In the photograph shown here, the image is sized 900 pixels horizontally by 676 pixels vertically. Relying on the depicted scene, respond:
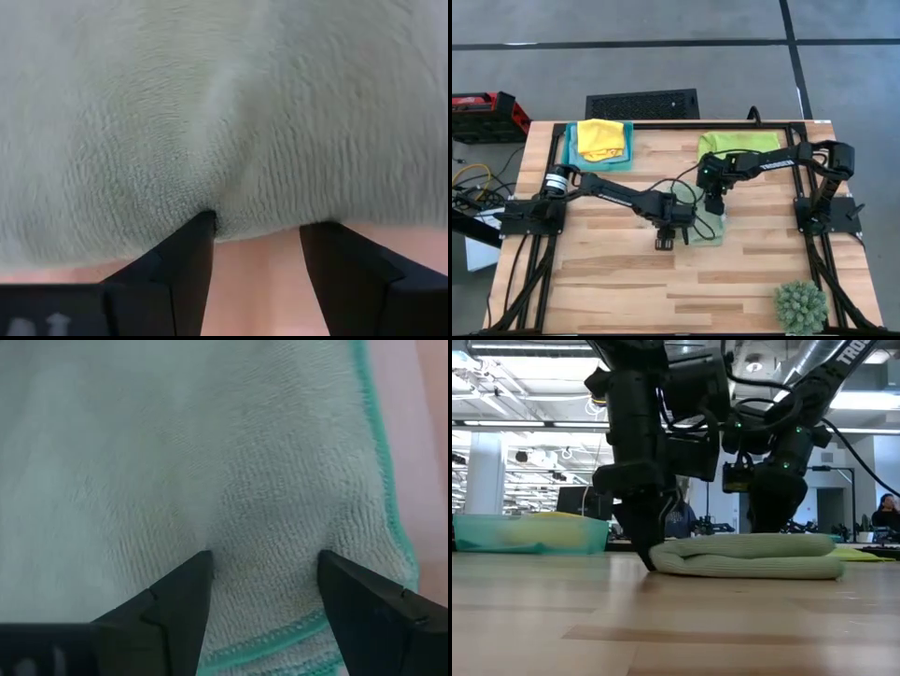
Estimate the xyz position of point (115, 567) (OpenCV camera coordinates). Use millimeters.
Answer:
(-46, 25, 129)

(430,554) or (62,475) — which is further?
(62,475)

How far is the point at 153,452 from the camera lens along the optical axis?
128 mm

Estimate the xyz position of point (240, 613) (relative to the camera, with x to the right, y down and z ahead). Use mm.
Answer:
(6, 40, 115)

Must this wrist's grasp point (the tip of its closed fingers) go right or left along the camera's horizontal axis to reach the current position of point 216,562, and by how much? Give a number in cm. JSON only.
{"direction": "left", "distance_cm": 1.8}

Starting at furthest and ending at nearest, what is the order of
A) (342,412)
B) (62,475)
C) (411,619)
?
(62,475) → (342,412) → (411,619)

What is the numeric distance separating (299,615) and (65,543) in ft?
0.34

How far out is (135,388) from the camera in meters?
0.13

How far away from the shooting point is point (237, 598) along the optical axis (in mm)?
115

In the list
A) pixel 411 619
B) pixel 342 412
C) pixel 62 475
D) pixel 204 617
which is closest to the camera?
pixel 411 619

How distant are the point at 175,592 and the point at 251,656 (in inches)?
2.30

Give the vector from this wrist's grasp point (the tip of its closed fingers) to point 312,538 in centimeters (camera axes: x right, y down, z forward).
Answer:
(1.7, -0.8, 0.2)

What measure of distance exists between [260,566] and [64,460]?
0.10 m

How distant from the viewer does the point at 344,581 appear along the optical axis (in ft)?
0.27

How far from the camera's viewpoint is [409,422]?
0.11m

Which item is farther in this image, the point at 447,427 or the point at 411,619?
the point at 447,427

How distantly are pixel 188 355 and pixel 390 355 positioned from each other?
0.08 meters

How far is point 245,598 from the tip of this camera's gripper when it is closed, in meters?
0.02

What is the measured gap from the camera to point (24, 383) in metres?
0.14

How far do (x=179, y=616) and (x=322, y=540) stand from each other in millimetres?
64

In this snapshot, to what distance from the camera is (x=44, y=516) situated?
5.41 inches

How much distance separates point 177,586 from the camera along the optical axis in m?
0.08

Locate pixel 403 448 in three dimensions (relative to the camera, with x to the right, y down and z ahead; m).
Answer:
(0.065, -0.021, 0.107)

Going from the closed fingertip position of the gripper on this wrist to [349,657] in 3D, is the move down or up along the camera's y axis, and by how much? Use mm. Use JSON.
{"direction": "down", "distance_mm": 22}

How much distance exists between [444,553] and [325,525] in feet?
0.14

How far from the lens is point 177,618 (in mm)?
66
